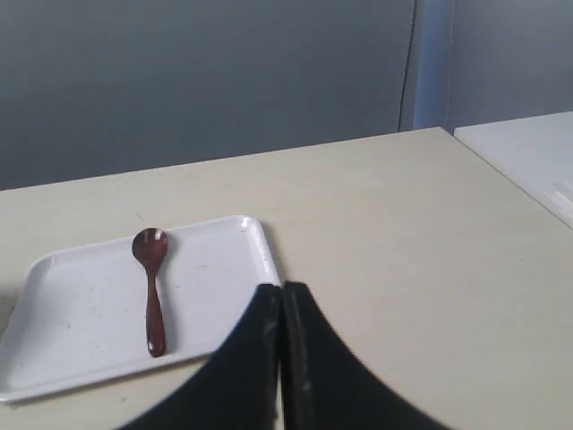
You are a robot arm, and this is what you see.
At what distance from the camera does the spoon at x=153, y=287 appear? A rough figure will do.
~0.44 m
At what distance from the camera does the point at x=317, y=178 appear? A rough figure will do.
~0.61 m
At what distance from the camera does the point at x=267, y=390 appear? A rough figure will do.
~0.07 m
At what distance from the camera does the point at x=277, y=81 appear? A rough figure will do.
~0.89 m
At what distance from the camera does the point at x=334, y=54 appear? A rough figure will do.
~0.90 m
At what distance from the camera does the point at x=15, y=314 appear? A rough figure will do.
~0.43 m
